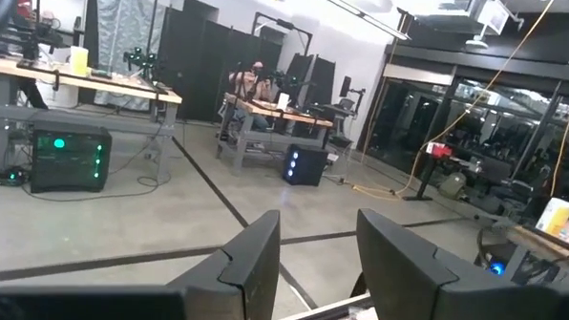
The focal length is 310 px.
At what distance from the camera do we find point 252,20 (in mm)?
4842

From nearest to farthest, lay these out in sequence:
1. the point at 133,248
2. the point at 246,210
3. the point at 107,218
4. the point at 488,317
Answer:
the point at 488,317 < the point at 133,248 < the point at 107,218 < the point at 246,210

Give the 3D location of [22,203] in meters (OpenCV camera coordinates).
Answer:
(-1.877, 0.316, 2.248)

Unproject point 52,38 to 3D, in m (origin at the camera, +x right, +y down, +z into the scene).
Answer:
(-2.114, -1.108, 2.890)

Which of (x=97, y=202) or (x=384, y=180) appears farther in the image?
(x=384, y=180)

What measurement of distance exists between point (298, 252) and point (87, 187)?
6.153 feet

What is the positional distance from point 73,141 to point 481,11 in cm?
487.5

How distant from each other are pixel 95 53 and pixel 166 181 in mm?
2116

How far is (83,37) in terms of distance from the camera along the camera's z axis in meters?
3.973

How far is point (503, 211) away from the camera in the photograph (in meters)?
4.444

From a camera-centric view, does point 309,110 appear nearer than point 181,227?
No

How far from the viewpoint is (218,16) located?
4.677 metres

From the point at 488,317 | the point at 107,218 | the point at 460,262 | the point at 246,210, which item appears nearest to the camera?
the point at 488,317

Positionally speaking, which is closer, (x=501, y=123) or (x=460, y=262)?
(x=460, y=262)

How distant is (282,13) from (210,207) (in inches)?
135.20

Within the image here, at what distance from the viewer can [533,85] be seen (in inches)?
161.82

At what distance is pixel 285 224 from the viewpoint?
296.8 centimetres

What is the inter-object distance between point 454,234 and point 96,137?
4.038 metres

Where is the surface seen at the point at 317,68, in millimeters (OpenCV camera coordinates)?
(497, -1371, 4647)

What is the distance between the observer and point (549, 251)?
1.545 metres

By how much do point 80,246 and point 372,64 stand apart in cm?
505.9

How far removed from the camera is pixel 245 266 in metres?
0.065

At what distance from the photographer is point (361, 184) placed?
4797mm
